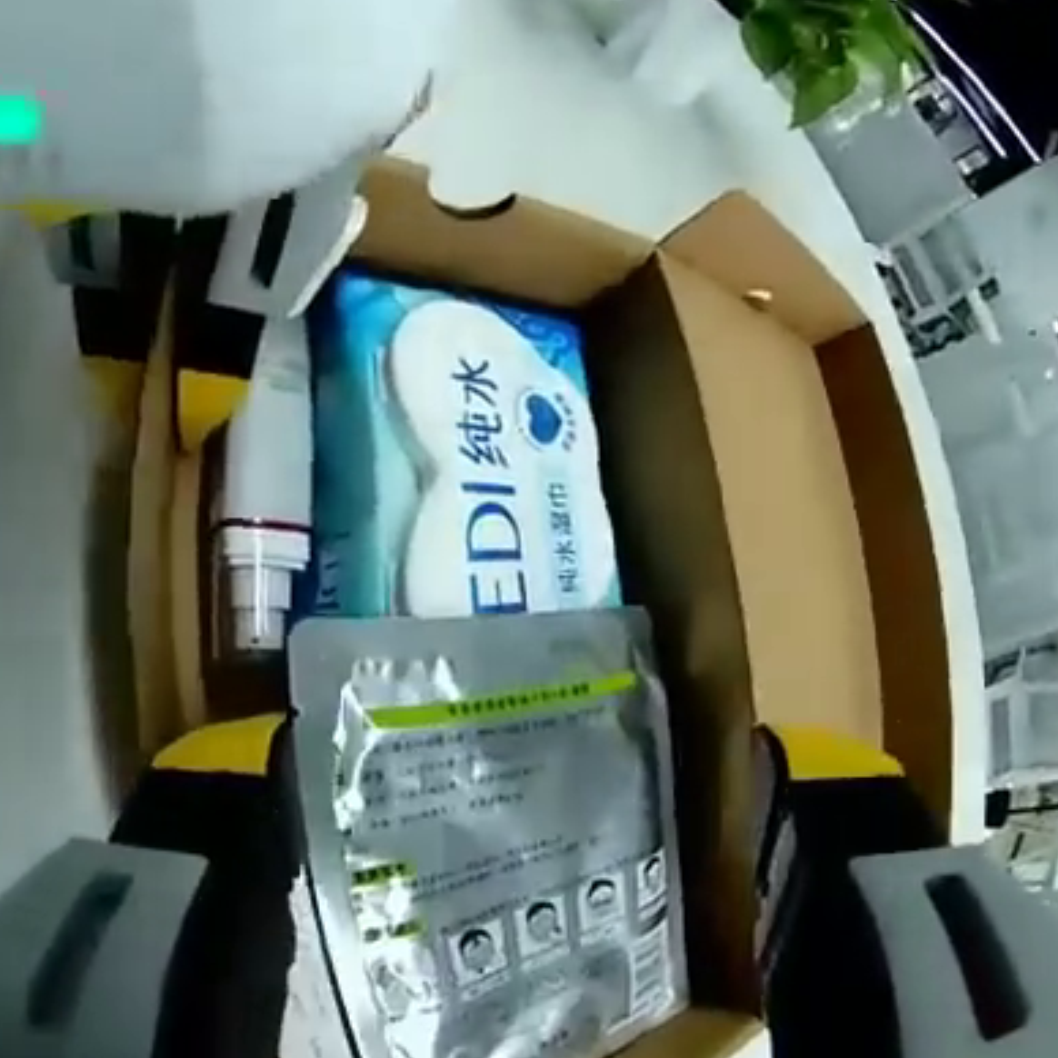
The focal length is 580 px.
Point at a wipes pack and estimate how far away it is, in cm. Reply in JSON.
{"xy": [456, 445], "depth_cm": 15.7}
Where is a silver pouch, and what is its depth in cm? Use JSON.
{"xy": [489, 753], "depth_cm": 13.2}
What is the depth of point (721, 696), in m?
0.16
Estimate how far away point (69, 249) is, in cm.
9.8
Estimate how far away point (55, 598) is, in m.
0.14
